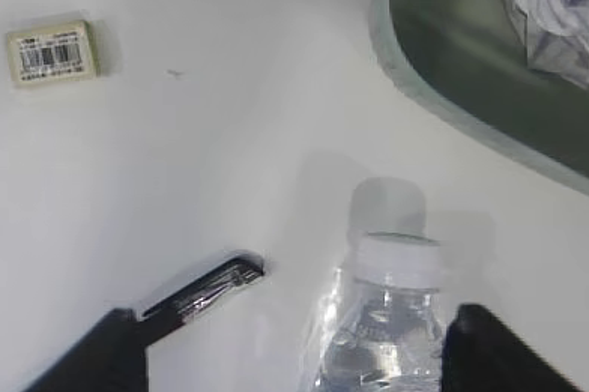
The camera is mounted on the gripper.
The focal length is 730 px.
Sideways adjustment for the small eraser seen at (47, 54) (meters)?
0.093 m to the left.

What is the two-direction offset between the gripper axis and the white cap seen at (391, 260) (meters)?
0.039 m to the right, 0.069 m down.

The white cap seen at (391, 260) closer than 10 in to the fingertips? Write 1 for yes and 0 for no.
1

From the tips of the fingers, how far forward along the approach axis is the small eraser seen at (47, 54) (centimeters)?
Around 18.6 cm.

